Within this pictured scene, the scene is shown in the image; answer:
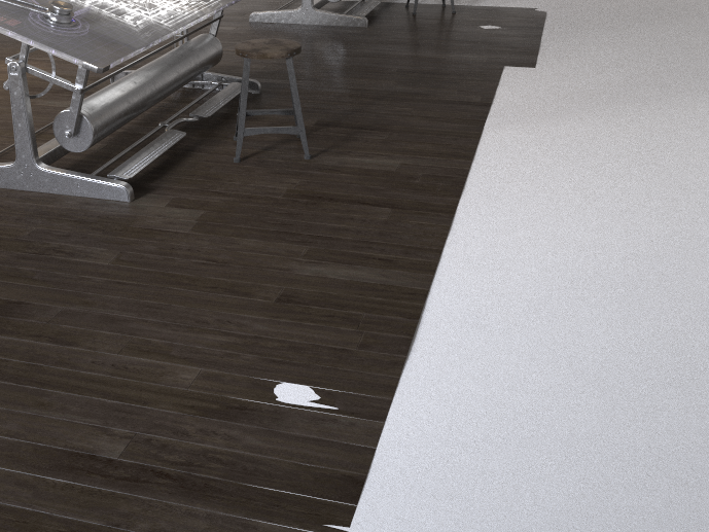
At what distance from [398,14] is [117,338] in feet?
17.3

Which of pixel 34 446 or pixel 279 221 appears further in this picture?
pixel 279 221

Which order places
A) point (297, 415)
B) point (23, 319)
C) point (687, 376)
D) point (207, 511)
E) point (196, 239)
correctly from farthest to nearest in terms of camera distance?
1. point (196, 239)
2. point (23, 319)
3. point (687, 376)
4. point (297, 415)
5. point (207, 511)

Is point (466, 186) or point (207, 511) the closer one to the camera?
point (207, 511)

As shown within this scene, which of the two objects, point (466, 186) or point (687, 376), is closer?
point (687, 376)

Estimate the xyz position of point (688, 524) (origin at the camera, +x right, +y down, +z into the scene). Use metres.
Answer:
(0.75, 0.58, 2.19)

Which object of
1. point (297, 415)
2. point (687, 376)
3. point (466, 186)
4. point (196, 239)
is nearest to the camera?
point (297, 415)

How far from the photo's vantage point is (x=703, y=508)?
88.0 inches

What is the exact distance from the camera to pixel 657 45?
6.47 meters

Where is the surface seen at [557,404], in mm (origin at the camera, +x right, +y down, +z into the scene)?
(552, 376, 2589)

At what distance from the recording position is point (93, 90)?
537 centimetres

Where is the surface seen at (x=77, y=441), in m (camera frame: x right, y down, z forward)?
(-0.72, 0.46, 2.39)

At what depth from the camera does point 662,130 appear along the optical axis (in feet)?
15.6

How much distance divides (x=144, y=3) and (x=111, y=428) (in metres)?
2.46

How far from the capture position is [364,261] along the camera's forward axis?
3.35 m

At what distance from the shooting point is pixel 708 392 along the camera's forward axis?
105 inches

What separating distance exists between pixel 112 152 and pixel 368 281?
1.80m

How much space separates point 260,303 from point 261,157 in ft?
4.67

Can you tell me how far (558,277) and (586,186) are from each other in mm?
911

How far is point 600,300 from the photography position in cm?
312

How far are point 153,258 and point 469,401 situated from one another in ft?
4.46

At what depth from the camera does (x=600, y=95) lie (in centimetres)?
533

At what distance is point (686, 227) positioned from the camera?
3.66 meters
